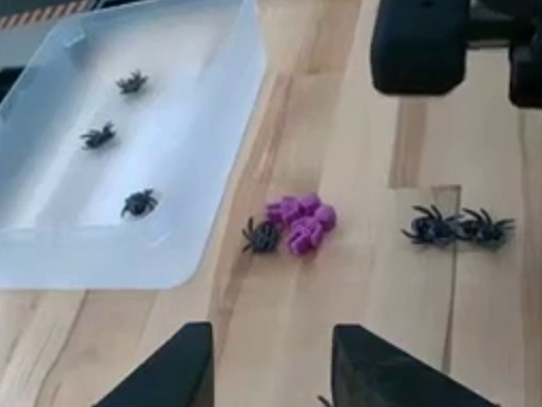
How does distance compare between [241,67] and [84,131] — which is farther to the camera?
[84,131]

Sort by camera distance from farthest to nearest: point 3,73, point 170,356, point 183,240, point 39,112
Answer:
point 3,73
point 39,112
point 183,240
point 170,356

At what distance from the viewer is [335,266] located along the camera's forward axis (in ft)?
1.306

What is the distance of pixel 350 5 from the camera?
0.591 m

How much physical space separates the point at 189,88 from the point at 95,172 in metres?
0.106

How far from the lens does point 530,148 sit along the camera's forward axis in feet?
1.374

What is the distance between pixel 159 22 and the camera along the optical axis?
0.598 m

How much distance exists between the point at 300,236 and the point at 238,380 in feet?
0.306

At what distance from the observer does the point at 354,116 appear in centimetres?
48.7

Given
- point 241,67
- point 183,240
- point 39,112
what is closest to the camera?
point 183,240

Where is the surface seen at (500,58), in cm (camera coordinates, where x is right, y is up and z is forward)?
(15.2, 9.6, 48.3)

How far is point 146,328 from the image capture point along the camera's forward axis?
0.406m

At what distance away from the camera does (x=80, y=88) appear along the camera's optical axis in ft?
1.986

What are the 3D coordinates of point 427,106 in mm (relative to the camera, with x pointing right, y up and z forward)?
(102, 64, 473)

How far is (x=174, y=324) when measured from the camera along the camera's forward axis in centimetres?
40.2

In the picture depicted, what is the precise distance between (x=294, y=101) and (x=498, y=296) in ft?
0.743

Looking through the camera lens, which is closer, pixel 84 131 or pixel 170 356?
pixel 170 356

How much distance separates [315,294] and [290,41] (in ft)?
0.869

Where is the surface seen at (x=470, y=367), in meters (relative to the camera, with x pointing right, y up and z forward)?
(0.093, -0.077, 0.332)

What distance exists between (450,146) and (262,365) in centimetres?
18.1

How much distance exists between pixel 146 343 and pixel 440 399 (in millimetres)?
337

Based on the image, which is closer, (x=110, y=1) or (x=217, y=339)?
(x=217, y=339)

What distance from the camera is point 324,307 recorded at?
0.380m
